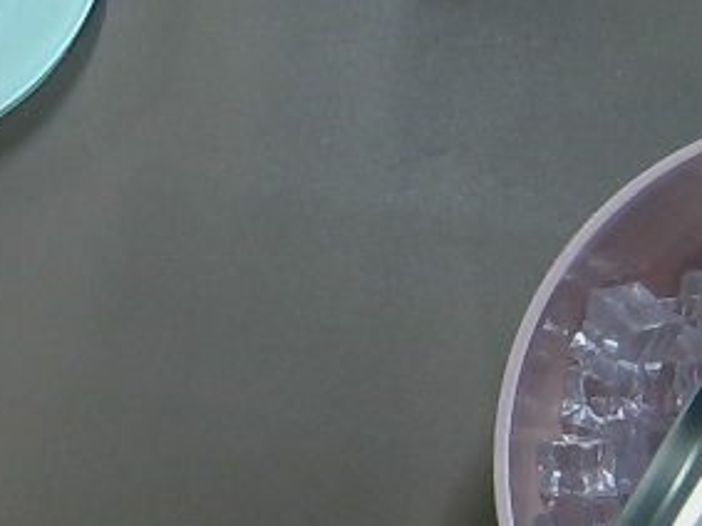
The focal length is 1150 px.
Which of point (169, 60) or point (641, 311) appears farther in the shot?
point (169, 60)

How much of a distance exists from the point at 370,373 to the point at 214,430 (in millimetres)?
58

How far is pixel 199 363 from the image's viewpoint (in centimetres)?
40.3

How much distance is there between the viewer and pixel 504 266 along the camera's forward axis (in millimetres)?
414

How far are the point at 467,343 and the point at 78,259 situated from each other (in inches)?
5.63

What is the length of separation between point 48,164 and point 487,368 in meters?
0.177

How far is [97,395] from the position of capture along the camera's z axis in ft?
1.309

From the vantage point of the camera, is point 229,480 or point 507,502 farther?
point 229,480

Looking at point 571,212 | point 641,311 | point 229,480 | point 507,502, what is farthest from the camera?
point 571,212

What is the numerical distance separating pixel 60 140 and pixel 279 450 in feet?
0.470

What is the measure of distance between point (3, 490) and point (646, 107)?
0.266 metres

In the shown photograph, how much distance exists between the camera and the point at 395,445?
0.395 m

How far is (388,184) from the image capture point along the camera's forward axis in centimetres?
42.2

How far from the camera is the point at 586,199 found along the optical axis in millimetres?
421

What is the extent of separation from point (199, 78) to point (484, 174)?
0.111m

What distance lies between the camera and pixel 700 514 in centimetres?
31.5

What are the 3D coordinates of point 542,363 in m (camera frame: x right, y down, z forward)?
(0.054, 0.029, 0.339)

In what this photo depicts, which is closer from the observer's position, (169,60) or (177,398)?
(177,398)

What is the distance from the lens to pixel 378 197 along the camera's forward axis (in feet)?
1.380

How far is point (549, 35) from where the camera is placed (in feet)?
1.439

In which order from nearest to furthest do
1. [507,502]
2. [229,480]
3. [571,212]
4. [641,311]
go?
[507,502], [641,311], [229,480], [571,212]

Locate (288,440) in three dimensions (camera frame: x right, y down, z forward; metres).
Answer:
(-0.021, 0.062, 0.395)

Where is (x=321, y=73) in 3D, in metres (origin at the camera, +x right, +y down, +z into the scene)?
(-0.012, -0.070, 0.434)
